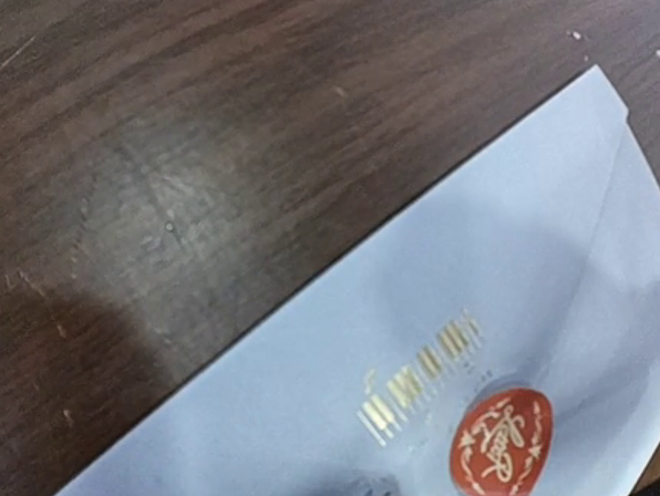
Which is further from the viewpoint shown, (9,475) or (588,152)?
(588,152)

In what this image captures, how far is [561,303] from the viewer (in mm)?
122

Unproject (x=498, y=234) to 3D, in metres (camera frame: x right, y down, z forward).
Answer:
(0.040, -0.003, 0.117)

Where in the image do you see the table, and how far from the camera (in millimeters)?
(209,104), 94 millimeters

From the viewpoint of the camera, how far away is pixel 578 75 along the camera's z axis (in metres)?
0.141

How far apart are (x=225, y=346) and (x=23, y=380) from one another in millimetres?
36

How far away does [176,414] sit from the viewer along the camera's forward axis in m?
0.084

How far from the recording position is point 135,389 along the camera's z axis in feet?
0.268

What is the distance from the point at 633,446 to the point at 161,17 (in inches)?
6.60

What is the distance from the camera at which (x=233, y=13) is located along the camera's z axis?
0.098 m

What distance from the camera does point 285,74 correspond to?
0.101m

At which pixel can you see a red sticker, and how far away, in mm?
(503, 444), 104 mm

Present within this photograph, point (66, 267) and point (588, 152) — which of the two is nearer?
point (66, 267)

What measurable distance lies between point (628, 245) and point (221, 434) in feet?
0.418

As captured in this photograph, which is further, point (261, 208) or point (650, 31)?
point (650, 31)

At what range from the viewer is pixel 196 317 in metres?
0.088

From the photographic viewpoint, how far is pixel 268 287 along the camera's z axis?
0.094 meters

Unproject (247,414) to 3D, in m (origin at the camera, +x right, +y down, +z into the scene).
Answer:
(-0.015, 0.029, 0.088)

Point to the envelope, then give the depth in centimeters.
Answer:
[545, 257], 12.2 centimeters
